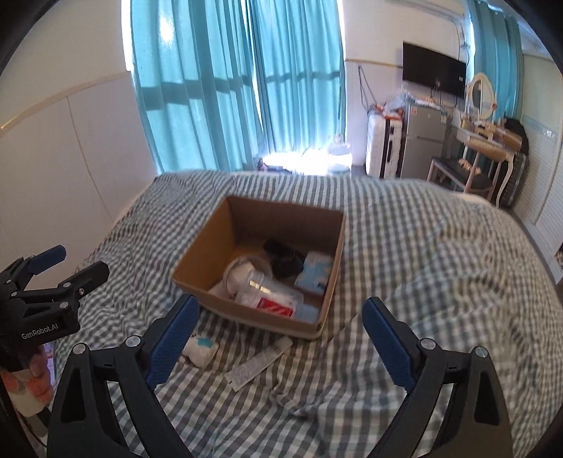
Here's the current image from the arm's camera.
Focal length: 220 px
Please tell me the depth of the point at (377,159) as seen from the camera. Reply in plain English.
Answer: Relative to the camera, the point at (377,159) sits at a depth of 173.5 centimetres.
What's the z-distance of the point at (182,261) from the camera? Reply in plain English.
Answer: From the look of it, the point at (182,261) is 30.3 centimetres from the camera.
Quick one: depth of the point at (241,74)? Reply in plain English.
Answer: The camera is separated from the point at (241,74) by 156.4 centimetres.
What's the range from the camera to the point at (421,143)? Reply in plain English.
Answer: Along the camera's viewing axis, the point at (421,143) is 150.5 centimetres out.
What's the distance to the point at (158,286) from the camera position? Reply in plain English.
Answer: From the look of it, the point at (158,286) is 38.2 centimetres from the camera.
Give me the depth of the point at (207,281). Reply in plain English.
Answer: The camera sees the point at (207,281) at a depth of 36.8 centimetres.
